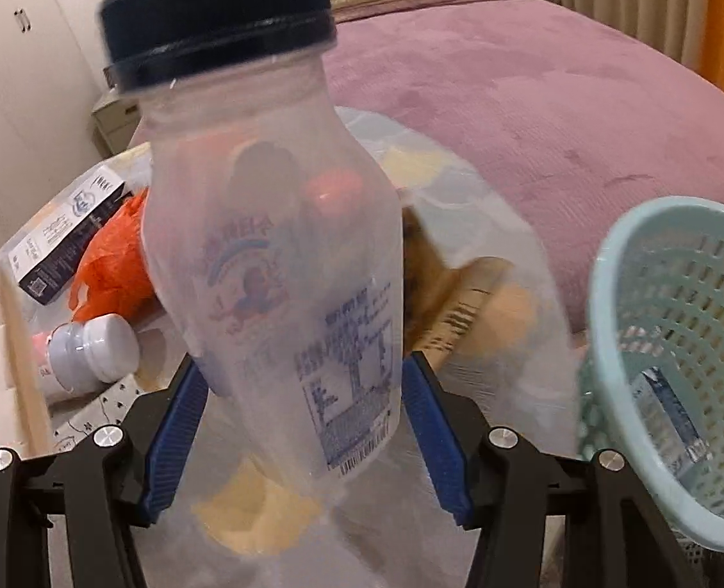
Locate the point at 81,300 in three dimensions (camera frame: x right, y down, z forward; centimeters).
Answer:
(-17.2, 0.7, 20.0)

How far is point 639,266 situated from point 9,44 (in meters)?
2.126

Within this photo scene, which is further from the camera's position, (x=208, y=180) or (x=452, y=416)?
(x=452, y=416)

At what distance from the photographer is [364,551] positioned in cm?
14.4

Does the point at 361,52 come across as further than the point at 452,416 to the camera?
Yes

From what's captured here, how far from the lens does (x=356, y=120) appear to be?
0.329m

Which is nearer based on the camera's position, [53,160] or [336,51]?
[336,51]

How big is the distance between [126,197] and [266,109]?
0.301 m

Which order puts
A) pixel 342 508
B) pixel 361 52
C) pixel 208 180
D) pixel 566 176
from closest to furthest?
1. pixel 208 180
2. pixel 342 508
3. pixel 566 176
4. pixel 361 52

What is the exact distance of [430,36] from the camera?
996mm

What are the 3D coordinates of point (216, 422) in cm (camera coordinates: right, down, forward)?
(-7.4, 6.8, 18.9)

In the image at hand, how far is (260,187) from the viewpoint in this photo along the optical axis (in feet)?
0.201

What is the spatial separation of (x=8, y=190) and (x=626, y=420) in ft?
5.644

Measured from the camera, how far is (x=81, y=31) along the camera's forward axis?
145.8 cm

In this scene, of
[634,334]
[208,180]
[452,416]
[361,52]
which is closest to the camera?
[208,180]

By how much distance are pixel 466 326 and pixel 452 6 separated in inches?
62.49

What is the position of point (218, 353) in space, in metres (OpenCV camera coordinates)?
(-0.029, 0.012, 0.076)

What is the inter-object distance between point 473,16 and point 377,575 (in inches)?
59.67

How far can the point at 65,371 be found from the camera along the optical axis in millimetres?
177

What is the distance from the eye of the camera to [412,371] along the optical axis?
10.8 cm

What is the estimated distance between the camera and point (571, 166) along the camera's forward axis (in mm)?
540

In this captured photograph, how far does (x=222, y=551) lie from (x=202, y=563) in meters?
0.013

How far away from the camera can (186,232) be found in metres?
0.062
